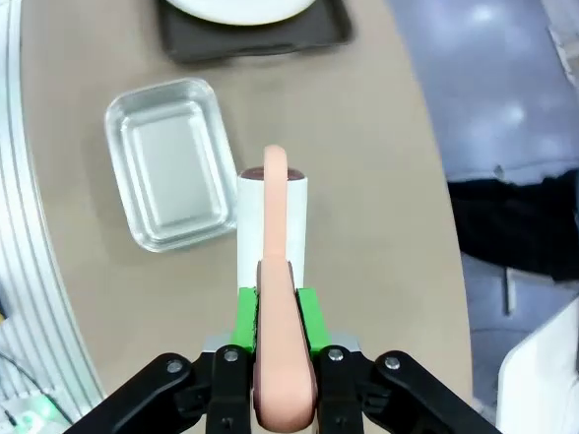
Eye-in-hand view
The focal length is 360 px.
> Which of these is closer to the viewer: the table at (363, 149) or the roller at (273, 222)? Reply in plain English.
The nearer to the camera, of the table at (363, 149) and the roller at (273, 222), is the roller.
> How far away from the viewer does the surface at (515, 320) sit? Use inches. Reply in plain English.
The picture puts the surface at (515, 320) at a depth of 70.8 inches.
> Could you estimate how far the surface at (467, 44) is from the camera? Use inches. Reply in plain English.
The surface at (467, 44) is at a depth of 68.8 inches.
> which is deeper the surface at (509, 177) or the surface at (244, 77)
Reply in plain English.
Seen from the camera, of the surface at (509, 177) and the surface at (244, 77) the further one is the surface at (509, 177).
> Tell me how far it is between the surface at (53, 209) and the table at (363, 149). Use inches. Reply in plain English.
The surface at (53, 209) and the table at (363, 149) are 17.1 inches apart.
